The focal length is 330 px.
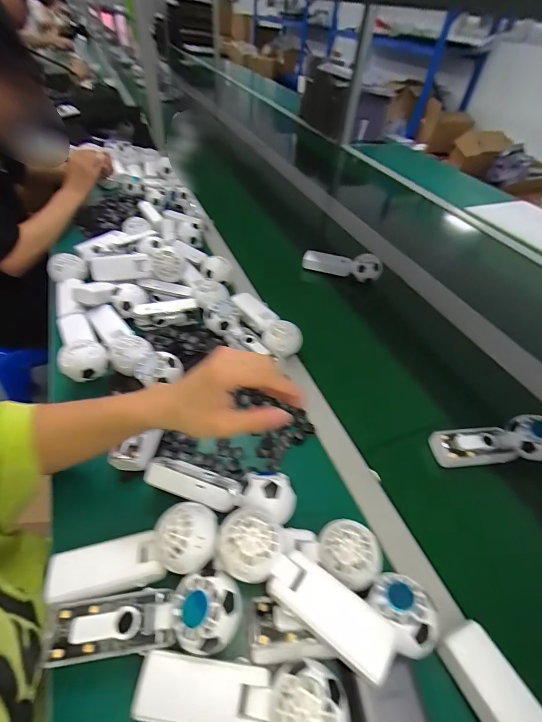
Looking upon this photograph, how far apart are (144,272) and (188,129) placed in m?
0.997

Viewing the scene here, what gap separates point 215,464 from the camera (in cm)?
44.1

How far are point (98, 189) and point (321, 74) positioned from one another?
0.989m

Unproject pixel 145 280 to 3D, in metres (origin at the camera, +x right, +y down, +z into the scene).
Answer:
(-0.234, -0.152, 0.622)

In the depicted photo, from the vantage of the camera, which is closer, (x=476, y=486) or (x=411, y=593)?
(x=411, y=593)

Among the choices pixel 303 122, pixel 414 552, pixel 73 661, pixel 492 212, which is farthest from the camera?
pixel 303 122

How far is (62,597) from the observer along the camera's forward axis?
0.316 m

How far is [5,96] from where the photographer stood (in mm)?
727

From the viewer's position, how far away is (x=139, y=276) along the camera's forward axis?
0.621m

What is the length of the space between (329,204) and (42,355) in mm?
1076

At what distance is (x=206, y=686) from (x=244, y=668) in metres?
0.033

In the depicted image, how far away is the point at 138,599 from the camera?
0.323m

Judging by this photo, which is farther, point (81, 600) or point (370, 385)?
point (370, 385)

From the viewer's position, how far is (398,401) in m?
0.580

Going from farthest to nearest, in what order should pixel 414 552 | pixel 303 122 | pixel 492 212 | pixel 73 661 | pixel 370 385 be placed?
1. pixel 303 122
2. pixel 492 212
3. pixel 370 385
4. pixel 414 552
5. pixel 73 661

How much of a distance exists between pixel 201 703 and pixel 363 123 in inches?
72.33

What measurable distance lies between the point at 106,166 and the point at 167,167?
6.47 inches

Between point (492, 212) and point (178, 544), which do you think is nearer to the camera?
point (178, 544)

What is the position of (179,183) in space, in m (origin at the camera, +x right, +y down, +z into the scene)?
(-0.251, -0.486, 0.909)

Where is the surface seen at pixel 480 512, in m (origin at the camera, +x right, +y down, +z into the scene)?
(0.366, 0.266, 0.582)

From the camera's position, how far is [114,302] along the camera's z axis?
0.586 metres

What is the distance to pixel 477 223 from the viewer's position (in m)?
0.978

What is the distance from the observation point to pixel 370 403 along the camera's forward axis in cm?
58.2
